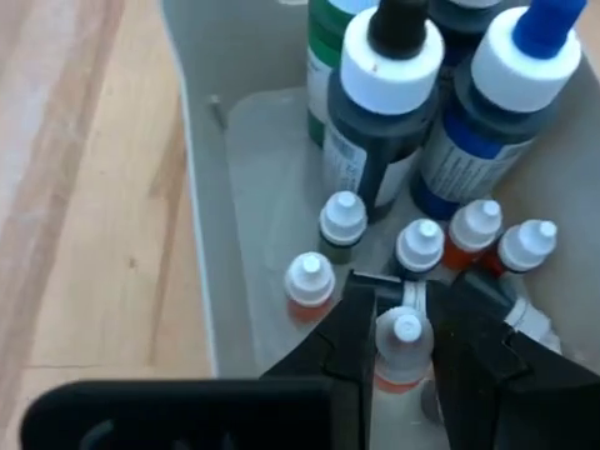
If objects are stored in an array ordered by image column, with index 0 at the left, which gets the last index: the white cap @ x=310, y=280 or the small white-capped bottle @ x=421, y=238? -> the small white-capped bottle
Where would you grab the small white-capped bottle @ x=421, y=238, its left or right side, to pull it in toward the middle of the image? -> left
